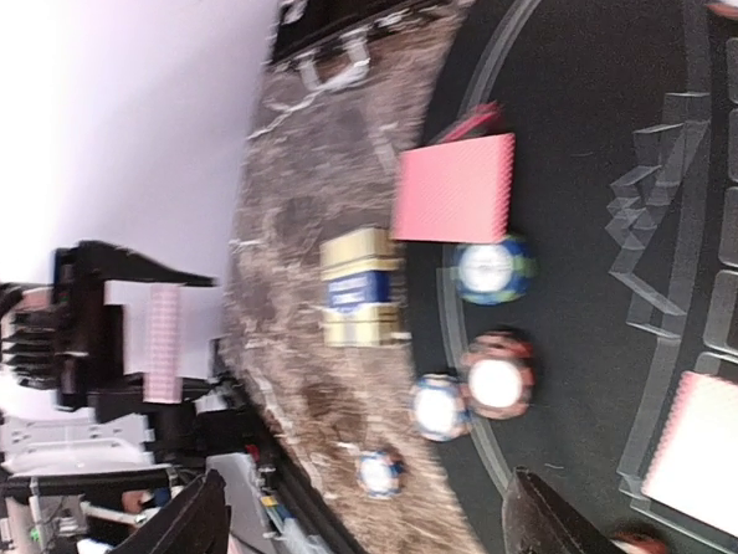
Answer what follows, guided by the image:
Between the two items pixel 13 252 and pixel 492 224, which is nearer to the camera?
pixel 492 224

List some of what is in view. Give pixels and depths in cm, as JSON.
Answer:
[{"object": "card box", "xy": [362, 286], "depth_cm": 31.7}]

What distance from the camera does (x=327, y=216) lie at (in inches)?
15.89

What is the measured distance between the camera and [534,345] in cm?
21.5

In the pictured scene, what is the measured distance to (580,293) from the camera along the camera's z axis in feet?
0.639

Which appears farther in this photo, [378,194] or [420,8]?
[378,194]

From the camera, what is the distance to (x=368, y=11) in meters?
0.295

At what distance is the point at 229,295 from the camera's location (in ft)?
2.094

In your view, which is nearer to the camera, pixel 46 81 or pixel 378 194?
pixel 378 194

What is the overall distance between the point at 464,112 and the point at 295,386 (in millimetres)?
324

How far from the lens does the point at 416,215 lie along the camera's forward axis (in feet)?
0.913

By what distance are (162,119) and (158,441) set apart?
454 millimetres

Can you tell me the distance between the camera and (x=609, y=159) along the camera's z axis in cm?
18.2

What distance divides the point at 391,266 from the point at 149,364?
18.6 centimetres

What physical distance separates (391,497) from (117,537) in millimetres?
1355

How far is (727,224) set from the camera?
0.135 m

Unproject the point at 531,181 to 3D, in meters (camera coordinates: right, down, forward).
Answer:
(0.090, -0.053, 0.221)

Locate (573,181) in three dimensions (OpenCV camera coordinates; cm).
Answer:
(10.6, -4.9, 19.9)
